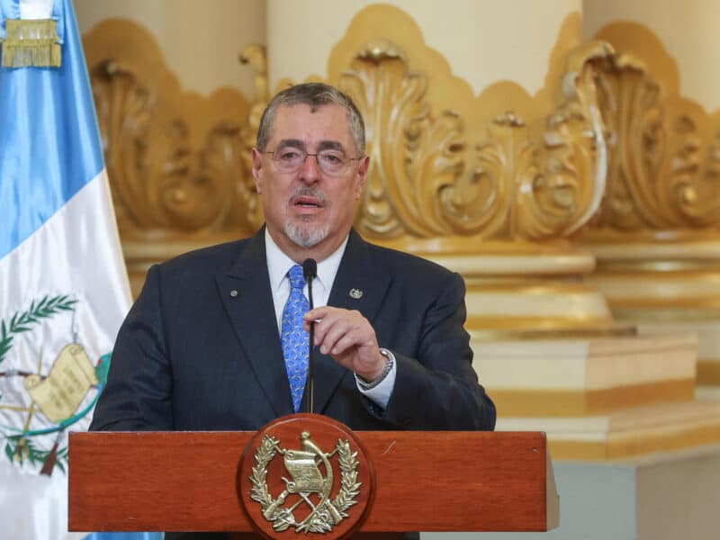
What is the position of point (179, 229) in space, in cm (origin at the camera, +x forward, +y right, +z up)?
(1179, -73, 16)

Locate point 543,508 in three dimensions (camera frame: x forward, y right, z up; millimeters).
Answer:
(4988, 311, -405)

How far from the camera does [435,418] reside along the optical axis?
5.70m

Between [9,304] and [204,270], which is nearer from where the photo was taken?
[204,270]

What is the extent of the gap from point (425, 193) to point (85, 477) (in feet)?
17.4

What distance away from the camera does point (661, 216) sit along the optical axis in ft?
43.1

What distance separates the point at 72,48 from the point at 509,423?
2084 millimetres

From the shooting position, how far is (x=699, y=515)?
1014 cm

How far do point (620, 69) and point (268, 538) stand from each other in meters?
7.91

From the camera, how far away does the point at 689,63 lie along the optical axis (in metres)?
13.2

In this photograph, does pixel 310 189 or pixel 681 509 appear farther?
pixel 681 509

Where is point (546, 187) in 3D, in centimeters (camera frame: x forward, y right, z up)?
(1061, 68, 30)

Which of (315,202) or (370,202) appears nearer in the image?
(315,202)

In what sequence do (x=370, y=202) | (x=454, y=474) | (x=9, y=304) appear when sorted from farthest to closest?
(x=370, y=202) → (x=9, y=304) → (x=454, y=474)

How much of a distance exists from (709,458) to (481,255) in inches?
42.8

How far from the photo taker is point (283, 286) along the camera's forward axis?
6420mm

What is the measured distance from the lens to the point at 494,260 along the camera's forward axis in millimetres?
10412

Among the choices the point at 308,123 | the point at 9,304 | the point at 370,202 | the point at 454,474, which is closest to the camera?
the point at 454,474

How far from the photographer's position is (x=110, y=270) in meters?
8.65

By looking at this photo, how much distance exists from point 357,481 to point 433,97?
18.0ft

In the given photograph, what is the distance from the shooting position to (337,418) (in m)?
6.08

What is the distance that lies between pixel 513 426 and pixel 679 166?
3480 mm

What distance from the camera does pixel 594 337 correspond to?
33.7ft
